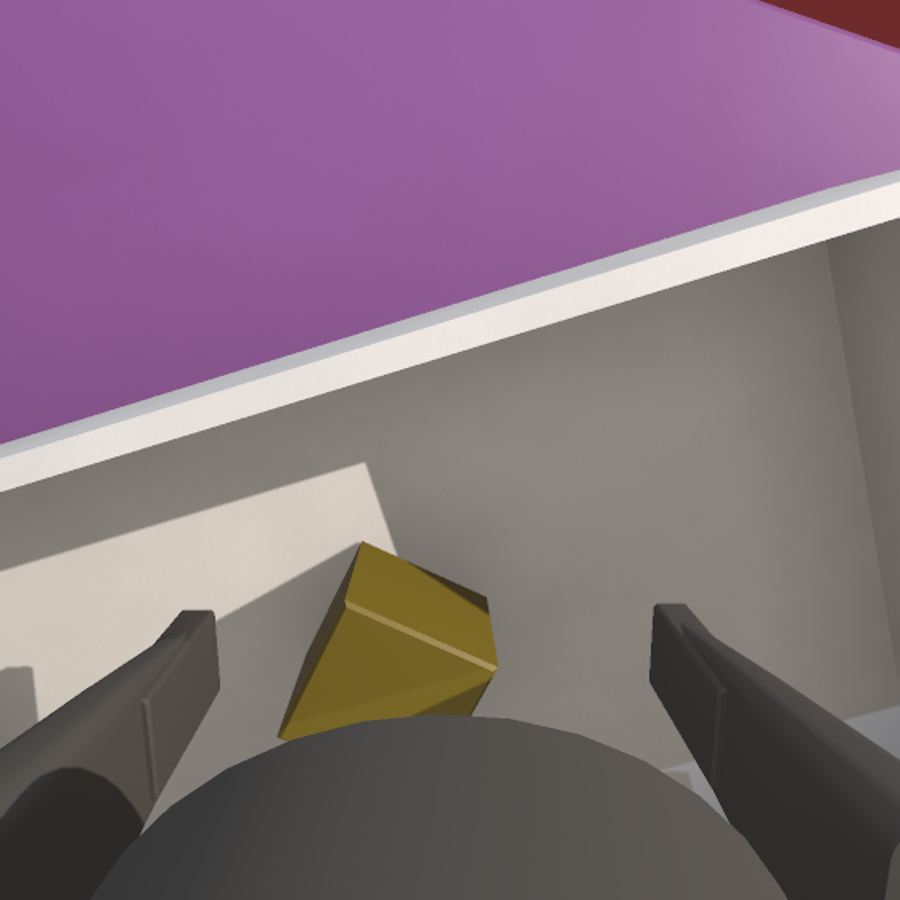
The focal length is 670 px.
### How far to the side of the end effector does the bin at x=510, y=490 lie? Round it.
Just about 0.02 meters right.

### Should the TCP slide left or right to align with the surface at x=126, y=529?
Left, I think.

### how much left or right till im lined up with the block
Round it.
My estimate is 0.01 meters left.

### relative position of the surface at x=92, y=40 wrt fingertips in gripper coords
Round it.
Go 0.08 meters left, 0.14 meters up and 0.04 meters forward.

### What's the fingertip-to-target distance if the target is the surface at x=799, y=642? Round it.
It measures 0.12 meters.

